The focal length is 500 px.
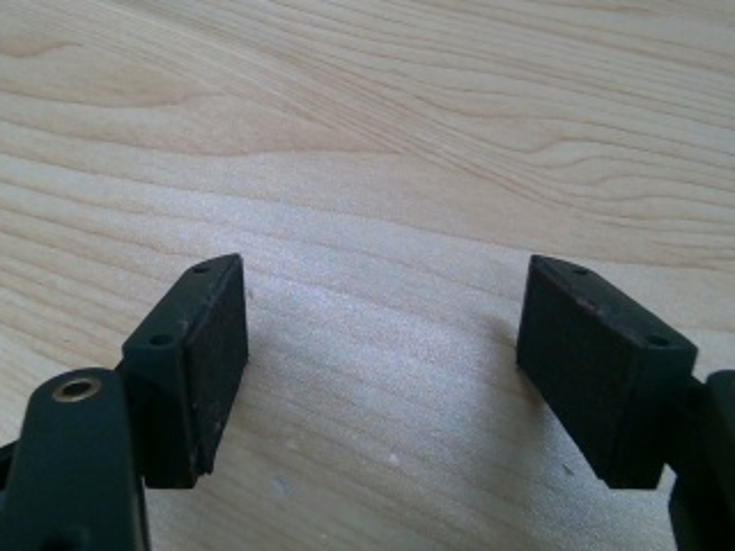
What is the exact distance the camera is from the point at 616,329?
72mm

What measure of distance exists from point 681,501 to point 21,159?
0.16 m

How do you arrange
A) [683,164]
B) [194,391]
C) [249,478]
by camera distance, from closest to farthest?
[194,391] < [249,478] < [683,164]

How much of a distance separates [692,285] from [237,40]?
14.8 cm

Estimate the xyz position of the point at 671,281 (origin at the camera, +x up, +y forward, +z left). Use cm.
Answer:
(-0.1, 12.6, -7.5)

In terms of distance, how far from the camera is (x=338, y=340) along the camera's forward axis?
113 mm

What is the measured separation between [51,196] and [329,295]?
79 mm

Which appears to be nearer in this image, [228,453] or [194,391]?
[194,391]

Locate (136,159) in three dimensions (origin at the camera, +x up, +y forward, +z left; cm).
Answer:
(3.2, 13.4, 6.3)

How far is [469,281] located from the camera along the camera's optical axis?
12.2 cm

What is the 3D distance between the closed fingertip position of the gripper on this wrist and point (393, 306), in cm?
0.6

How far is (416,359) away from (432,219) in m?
0.04

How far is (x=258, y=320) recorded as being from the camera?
0.375 feet

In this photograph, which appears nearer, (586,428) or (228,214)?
(586,428)

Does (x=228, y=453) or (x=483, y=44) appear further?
(x=483, y=44)

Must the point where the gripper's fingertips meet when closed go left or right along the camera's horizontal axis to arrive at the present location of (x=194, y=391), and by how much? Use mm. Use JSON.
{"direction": "left", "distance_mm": 27}

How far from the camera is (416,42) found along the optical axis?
161mm

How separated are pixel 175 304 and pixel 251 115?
8.5 cm

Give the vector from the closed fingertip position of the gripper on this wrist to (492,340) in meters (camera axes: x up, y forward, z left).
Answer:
(-0.009, 0.003, -0.025)

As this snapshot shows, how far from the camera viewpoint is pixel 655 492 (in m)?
0.09

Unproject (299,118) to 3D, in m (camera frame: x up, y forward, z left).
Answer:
(0.045, 0.143, 0.020)

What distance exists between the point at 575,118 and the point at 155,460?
142 mm

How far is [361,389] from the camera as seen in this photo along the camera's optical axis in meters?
0.11

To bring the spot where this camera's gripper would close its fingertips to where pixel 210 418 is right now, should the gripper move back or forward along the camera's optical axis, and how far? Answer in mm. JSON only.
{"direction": "back", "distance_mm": 39}

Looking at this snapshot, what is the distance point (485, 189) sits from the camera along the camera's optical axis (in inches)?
5.34

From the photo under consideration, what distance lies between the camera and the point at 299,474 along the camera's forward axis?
0.326 feet

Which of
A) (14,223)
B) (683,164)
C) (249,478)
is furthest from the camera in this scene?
(683,164)
